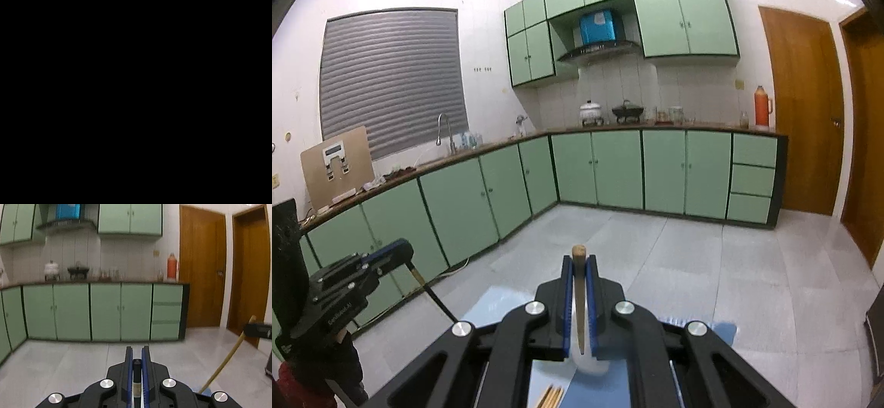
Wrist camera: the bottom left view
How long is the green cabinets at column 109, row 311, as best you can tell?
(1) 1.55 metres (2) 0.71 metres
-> (2)
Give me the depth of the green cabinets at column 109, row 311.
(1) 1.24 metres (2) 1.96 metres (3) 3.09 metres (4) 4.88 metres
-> (2)
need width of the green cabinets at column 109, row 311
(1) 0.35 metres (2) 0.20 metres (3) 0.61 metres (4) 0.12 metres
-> (1)
